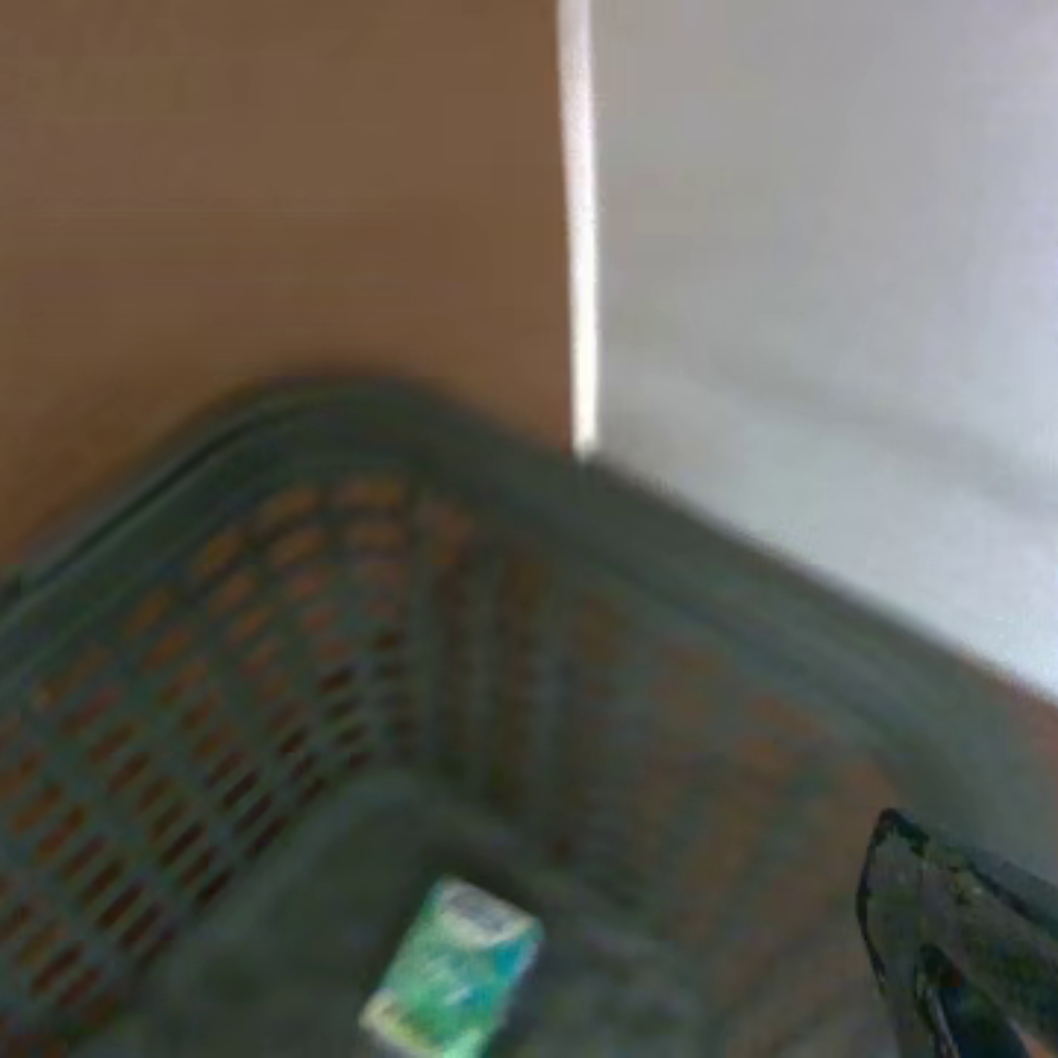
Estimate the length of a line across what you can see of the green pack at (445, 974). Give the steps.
True size ≈ 5.9 cm
Edge pixels: (397, 950), (507, 1006)
Size in the image = √((507 - 397)² + (1006 - 950)²) = 123 px
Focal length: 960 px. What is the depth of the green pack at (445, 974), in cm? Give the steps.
Depth = focal length × true size / size in the image = 960 × 5.9 / 123 = 46.0 cm
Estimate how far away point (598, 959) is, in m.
0.45
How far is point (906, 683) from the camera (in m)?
0.27
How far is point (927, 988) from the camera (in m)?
0.08
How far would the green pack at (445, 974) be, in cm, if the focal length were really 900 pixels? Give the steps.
Depth = focal length × true size / size in the image = 900 × 5.9 / 123 = 43.2 cm
